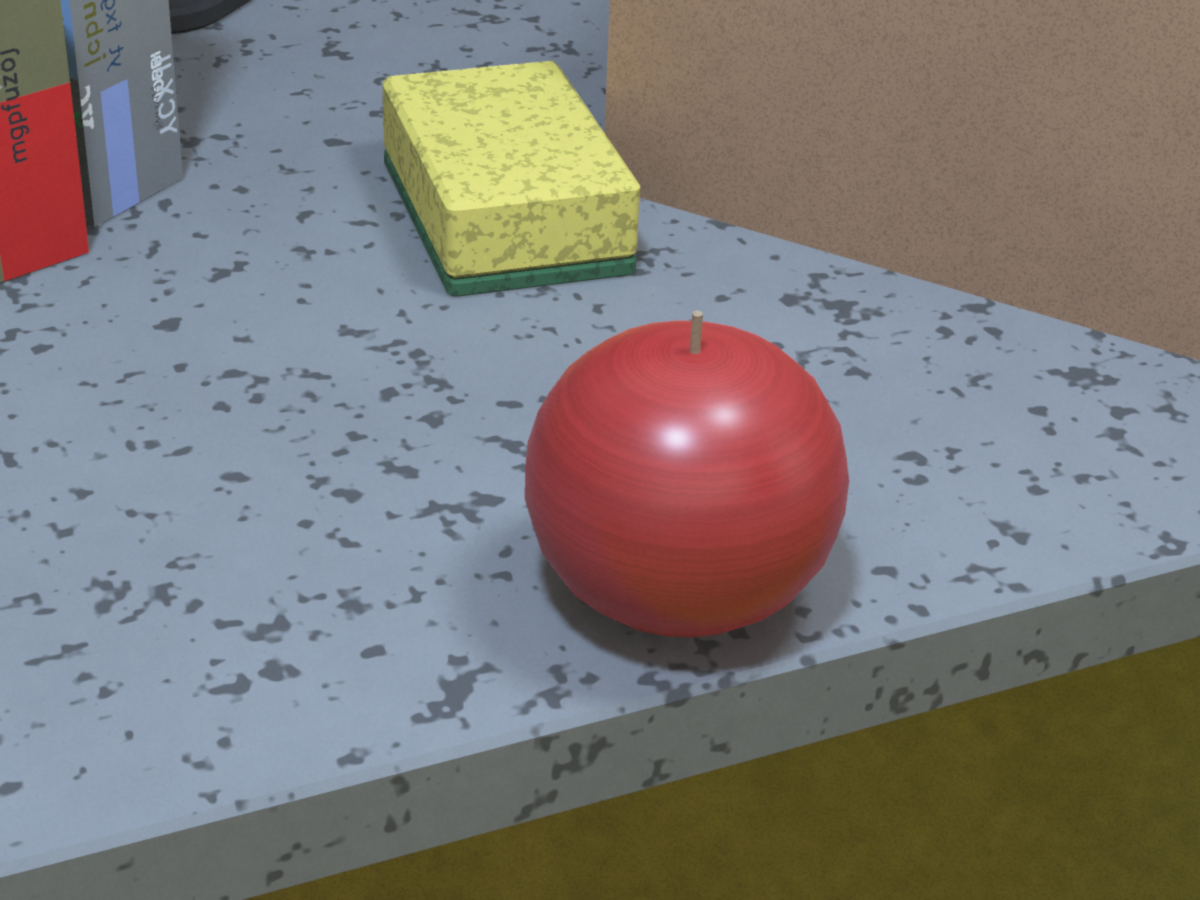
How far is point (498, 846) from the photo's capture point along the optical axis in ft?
4.813

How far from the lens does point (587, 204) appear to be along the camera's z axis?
2.140ft

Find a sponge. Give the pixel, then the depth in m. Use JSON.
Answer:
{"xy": [508, 178], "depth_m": 0.654}

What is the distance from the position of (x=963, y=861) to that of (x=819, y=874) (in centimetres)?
10.1

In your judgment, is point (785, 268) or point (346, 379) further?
point (785, 268)

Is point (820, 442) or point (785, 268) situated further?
point (785, 268)

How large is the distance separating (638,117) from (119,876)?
0.325m

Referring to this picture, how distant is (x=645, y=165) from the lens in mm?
707

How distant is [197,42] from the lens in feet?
2.634

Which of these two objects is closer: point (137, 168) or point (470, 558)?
point (470, 558)

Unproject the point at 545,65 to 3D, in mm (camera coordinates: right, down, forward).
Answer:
(-18, -128, 721)

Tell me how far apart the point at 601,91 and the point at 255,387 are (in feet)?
0.735

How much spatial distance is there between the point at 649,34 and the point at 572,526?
9.40 inches

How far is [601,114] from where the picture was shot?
0.765 m

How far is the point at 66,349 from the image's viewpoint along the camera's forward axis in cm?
62.6

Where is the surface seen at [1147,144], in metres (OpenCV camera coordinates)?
(0.156, -0.087, 0.617)

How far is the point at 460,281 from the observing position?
2.148ft

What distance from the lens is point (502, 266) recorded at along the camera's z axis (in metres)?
0.655
